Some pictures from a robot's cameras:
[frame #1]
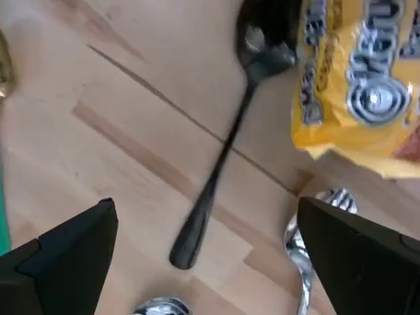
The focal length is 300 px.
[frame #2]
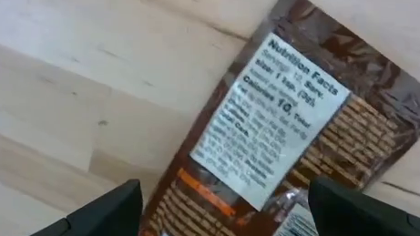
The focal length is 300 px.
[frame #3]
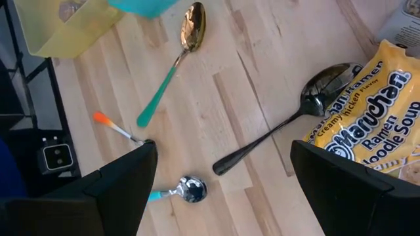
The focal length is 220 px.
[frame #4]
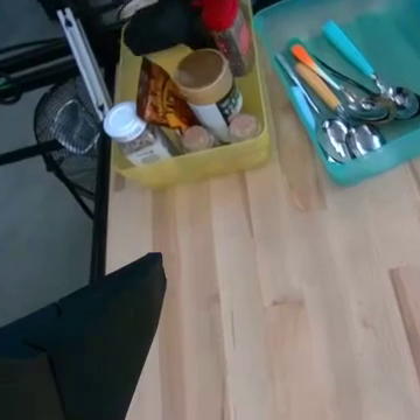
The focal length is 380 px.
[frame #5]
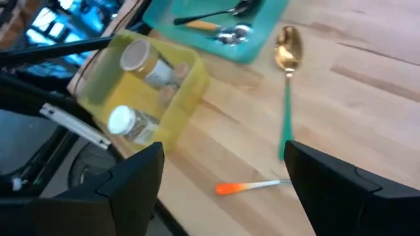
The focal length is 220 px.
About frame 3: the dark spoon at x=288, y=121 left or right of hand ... right
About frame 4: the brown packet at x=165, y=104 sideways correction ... 0.125m to the left
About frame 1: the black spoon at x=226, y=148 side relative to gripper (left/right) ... right
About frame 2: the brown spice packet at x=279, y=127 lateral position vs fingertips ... 0.021m to the right
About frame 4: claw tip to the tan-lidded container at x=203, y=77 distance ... 0.326m
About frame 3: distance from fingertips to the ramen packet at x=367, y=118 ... 0.142m
